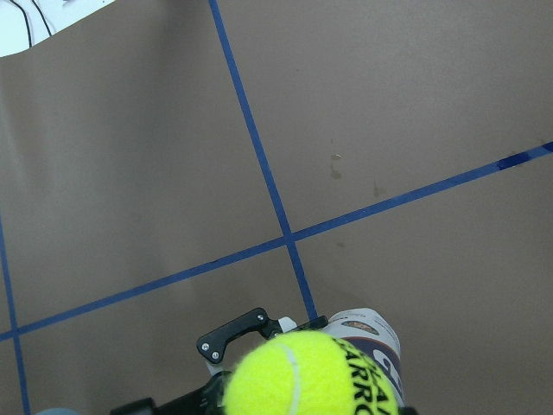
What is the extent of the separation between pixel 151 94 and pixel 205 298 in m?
0.274

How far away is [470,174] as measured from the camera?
0.406m

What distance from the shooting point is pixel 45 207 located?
0.550 metres

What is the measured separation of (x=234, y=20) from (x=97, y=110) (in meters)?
0.223

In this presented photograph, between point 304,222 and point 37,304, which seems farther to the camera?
point 37,304

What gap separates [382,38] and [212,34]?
21.3cm

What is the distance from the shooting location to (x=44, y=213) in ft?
1.801

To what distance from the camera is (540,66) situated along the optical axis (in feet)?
1.315

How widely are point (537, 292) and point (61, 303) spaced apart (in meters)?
0.550

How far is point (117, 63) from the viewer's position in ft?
1.798

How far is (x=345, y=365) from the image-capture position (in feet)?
0.433

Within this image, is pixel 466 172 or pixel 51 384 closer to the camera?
pixel 466 172

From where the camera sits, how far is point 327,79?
461 mm

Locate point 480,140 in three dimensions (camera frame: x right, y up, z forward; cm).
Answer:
(20.9, 6.7, 40.7)

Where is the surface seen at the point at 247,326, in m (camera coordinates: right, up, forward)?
(-0.022, -0.092, 0.305)

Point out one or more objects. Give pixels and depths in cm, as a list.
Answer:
- ball (310, 376): 12.7 cm

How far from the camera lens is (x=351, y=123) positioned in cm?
44.7
